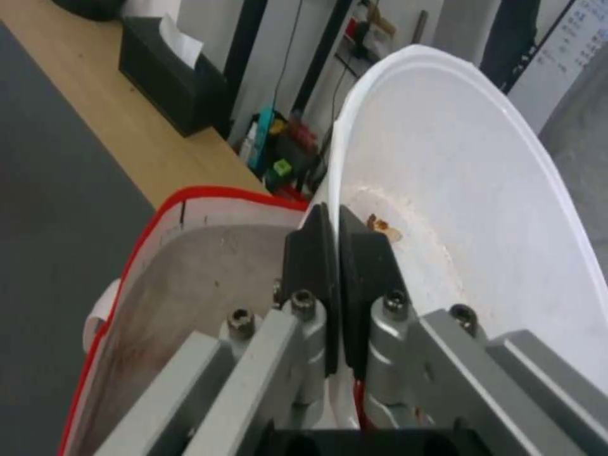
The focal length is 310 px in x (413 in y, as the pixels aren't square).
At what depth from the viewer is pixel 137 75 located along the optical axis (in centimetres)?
67.5

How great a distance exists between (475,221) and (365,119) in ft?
0.37

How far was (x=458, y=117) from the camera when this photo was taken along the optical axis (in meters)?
0.20

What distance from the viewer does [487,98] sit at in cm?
19.8

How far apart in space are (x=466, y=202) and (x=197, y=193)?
194 millimetres

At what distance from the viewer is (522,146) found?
0.21 m

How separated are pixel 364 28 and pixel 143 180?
5.064ft

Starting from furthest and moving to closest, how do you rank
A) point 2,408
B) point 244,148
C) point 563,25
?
point 563,25 > point 244,148 > point 2,408

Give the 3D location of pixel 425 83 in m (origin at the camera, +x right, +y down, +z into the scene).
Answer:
(0.075, -0.067, 0.190)

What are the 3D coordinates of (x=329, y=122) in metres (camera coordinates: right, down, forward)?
(0.135, -0.453, 1.764)

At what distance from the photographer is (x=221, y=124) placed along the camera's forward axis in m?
0.83

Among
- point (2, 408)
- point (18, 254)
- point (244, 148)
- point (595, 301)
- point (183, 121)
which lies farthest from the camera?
point (244, 148)

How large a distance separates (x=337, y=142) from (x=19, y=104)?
63.6 centimetres

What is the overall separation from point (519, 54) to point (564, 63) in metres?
0.77

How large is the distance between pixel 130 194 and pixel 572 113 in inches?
35.19

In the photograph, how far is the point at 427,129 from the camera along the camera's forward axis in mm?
207

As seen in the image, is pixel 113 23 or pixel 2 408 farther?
pixel 113 23

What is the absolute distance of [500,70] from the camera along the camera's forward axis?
128.4 cm

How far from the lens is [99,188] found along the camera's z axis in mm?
509

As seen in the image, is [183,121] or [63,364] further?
[183,121]

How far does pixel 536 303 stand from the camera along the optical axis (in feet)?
0.70

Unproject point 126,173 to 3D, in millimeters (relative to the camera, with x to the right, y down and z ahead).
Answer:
(-326, -74, 555)

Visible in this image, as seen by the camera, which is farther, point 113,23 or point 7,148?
point 113,23
